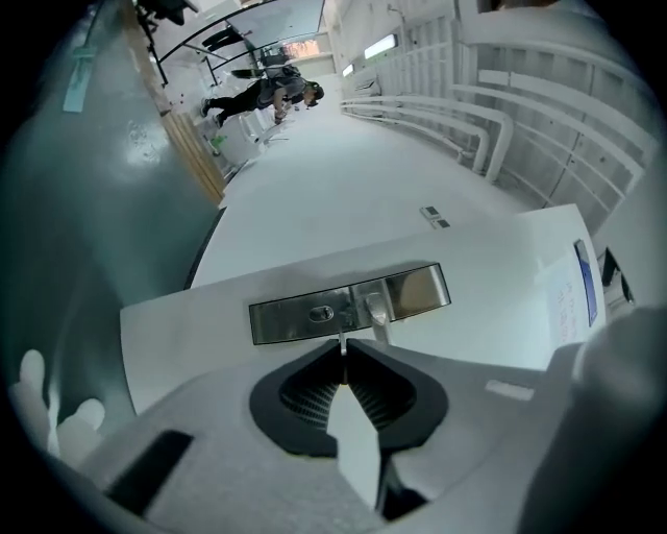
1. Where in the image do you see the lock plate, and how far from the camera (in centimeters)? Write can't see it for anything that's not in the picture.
350,305, 22.7 cm
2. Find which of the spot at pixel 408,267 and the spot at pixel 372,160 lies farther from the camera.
The spot at pixel 372,160
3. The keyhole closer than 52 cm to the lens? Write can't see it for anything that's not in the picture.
Yes
